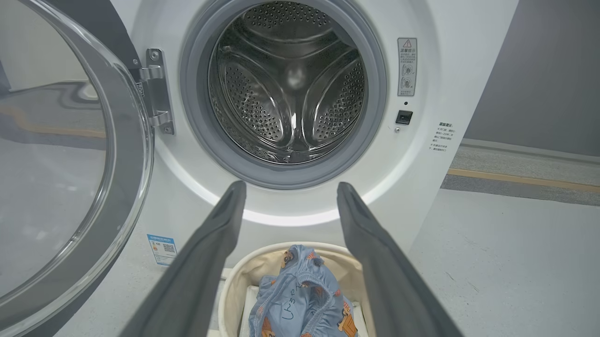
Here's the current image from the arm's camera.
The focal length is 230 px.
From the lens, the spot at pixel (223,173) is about 46.3 centimeters away.
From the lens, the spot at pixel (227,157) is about 45.4 centimeters away.
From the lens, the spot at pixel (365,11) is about 30.9 centimeters away.
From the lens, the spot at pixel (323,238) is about 49.9 centimeters away.
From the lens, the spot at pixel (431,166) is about 39.5 centimeters away.
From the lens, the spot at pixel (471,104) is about 34.1 centimeters away.
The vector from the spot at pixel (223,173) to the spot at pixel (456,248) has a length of 83.8 centimeters.
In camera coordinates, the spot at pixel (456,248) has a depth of 80.9 centimeters.
